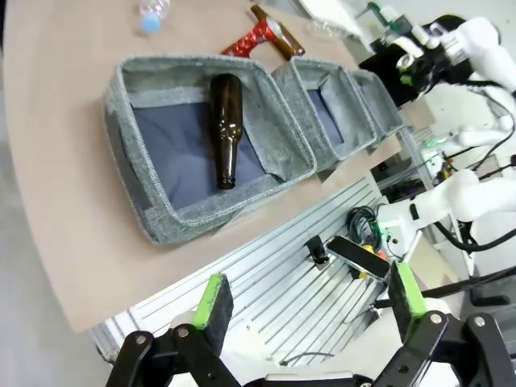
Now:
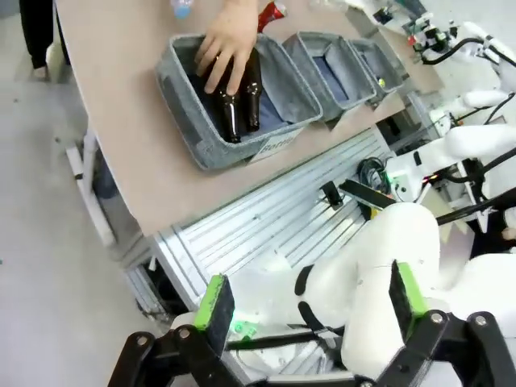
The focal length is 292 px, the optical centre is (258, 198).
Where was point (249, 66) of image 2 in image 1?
[228, 101]
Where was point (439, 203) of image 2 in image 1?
[432, 256]
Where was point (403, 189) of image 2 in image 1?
[395, 241]
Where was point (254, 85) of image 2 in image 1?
[232, 127]
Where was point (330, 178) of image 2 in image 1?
[316, 232]
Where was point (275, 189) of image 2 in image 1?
[251, 248]
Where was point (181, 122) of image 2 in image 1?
[127, 177]
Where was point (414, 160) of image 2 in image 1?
[409, 213]
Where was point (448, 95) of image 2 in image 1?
[440, 131]
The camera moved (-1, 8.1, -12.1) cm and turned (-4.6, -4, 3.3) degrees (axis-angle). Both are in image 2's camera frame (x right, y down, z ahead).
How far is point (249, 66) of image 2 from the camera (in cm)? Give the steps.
Match in image 1: (228, 101)
Lens distortion: too large to triangulate
Depth by eye ≈ 53.6 cm
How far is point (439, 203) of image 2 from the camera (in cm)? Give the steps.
Match in image 1: (432, 256)
Lens distortion: too large to triangulate
Depth by eye ≈ 112.5 cm
